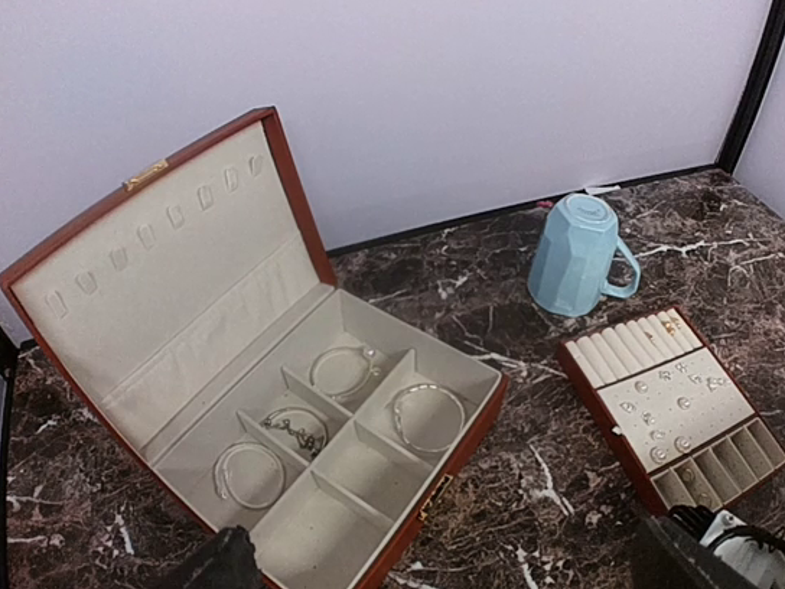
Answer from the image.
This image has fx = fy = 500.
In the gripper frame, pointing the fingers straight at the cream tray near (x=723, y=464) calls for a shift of 0.248 m right and 0.197 m down.
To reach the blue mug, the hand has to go right.
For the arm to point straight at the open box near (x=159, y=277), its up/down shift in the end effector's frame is 0.028 m down.
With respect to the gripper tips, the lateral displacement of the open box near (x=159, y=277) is 0.195 m left.
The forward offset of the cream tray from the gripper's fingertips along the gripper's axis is 0.213 m.
